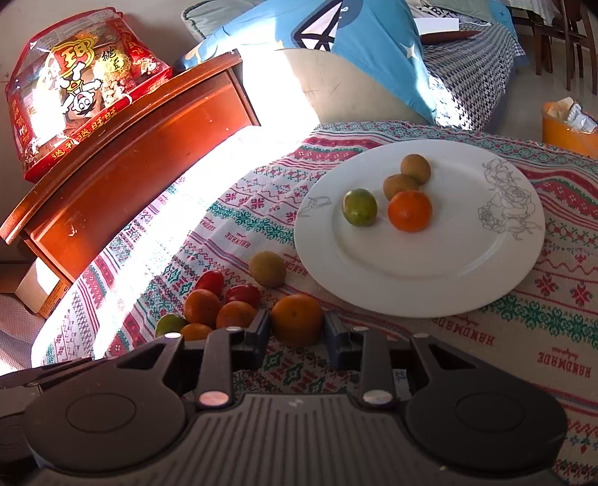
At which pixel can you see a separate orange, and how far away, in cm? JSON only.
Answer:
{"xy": [297, 320], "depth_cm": 13.0}

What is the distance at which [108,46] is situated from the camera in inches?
14.54

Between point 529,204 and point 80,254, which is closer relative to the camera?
point 529,204

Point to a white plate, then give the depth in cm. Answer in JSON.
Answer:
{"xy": [411, 269], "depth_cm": 17.2}

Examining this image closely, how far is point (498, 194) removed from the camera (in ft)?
0.59

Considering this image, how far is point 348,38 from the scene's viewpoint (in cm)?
26.4

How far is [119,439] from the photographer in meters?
0.04

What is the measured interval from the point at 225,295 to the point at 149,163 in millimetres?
295

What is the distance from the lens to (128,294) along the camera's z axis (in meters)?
0.28

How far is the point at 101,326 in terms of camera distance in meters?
0.26

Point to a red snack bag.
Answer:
(75, 97)

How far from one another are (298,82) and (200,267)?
1.037ft

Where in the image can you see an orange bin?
[568,131]

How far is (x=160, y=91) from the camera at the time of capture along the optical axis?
34.1 cm

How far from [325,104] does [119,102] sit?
436 mm

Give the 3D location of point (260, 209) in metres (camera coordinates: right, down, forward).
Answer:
(-0.037, -0.045, 0.298)

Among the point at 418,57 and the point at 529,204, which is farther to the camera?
the point at 418,57

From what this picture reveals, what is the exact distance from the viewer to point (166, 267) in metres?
0.28

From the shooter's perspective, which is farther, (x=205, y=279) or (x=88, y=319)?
(x=88, y=319)

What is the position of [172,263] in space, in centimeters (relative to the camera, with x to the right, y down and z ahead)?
(-13.2, 1.3, 28.2)

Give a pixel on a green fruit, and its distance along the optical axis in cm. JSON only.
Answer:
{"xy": [360, 208], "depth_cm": 20.5}

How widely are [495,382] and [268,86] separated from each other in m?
0.50
